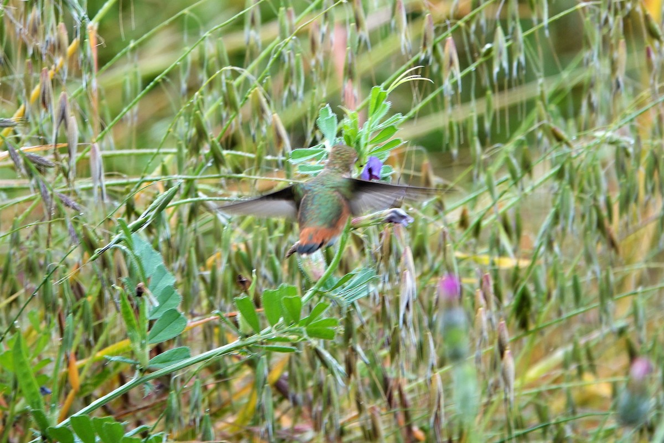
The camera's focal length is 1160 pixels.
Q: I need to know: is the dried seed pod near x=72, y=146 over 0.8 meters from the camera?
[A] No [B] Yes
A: [A] No
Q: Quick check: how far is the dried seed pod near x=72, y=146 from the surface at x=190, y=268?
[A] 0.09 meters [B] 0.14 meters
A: [A] 0.09 meters
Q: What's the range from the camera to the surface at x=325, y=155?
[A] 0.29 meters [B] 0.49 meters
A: [B] 0.49 meters
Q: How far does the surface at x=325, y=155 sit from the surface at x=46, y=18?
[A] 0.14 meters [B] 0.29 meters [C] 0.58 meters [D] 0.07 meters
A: [A] 0.14 meters
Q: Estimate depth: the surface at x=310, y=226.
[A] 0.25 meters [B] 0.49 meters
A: [B] 0.49 meters
